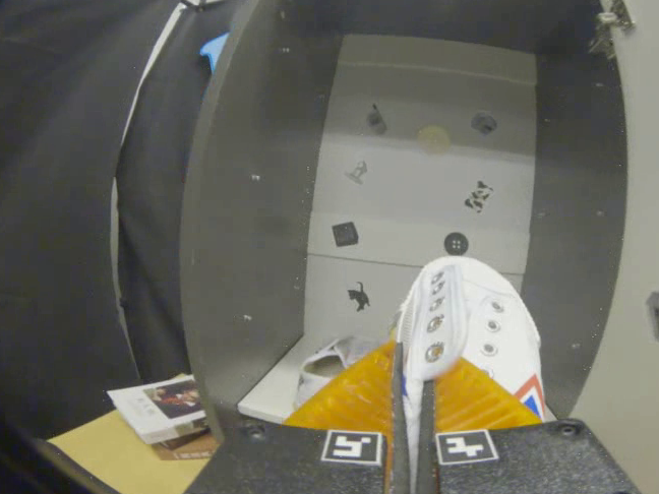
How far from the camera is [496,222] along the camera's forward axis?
1.391 feet

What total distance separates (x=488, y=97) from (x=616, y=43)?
0.862 feet

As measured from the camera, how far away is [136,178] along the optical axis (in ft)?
2.65

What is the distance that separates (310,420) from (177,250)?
0.81 meters

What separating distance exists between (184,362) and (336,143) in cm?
80.6

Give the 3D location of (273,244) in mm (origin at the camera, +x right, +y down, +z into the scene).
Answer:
(-66, -2, 381)

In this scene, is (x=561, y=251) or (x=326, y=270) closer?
(x=561, y=251)

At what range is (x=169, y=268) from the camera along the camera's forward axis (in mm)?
807

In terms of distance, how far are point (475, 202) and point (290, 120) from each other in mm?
285

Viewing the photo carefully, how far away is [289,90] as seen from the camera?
13.40 inches

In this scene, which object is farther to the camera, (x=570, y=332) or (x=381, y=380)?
(x=570, y=332)

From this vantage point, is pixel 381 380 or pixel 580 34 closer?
pixel 381 380

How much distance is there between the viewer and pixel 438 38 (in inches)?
16.17

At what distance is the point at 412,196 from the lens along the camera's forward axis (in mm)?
455

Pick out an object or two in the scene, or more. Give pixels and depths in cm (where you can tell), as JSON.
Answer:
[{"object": "shoe cabinet", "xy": [253, 177], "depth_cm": 31.1}, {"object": "white lace-up shoe", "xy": [472, 320]}, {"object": "metal hinge", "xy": [611, 24], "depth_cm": 14.1}]

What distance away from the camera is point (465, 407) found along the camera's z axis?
0.09 metres

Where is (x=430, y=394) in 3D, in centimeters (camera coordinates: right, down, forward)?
(3.2, 6.1, 10.0)

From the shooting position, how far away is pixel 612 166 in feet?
0.65
